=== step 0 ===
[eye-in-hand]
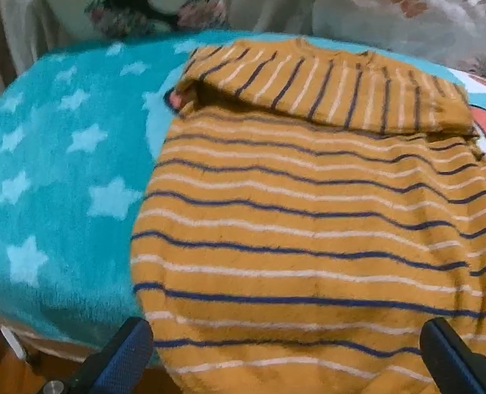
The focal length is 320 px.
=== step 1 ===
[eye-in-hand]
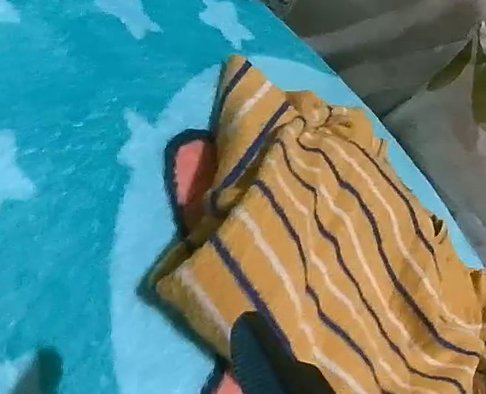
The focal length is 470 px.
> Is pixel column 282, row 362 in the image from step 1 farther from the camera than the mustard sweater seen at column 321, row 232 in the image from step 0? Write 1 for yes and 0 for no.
0
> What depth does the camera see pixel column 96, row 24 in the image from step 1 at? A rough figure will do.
29 centimetres
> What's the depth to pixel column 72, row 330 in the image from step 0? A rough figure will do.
28 centimetres
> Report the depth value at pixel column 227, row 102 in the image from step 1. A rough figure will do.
32 centimetres
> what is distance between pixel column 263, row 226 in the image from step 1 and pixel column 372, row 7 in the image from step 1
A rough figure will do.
33 centimetres
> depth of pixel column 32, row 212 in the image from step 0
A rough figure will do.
29 centimetres
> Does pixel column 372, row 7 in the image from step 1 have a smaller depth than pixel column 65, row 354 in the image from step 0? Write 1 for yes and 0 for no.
0
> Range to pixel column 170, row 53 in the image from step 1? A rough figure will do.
33 centimetres
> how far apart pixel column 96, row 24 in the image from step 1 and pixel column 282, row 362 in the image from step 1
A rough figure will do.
27 centimetres
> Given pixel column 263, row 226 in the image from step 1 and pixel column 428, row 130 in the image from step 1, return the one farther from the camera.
Pixel column 428, row 130 in the image from step 1
